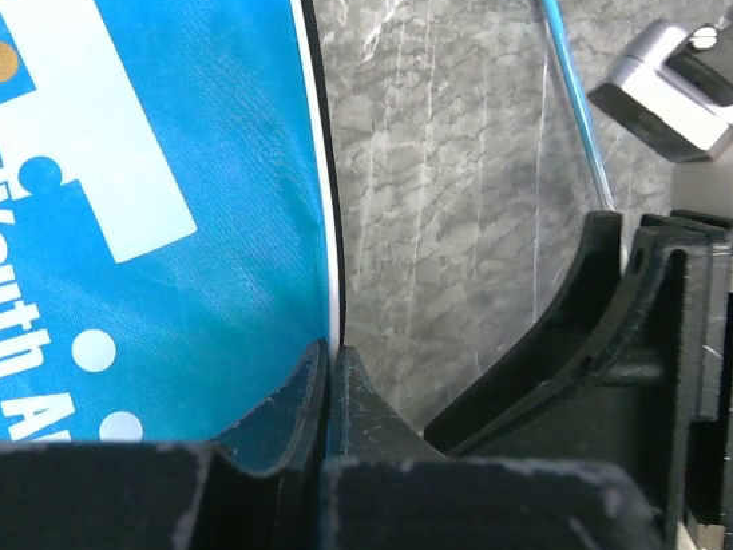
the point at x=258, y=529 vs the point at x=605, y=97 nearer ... point at x=258, y=529
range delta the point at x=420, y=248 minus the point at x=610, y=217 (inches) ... 2.3
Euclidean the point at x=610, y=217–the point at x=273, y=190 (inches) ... 4.9
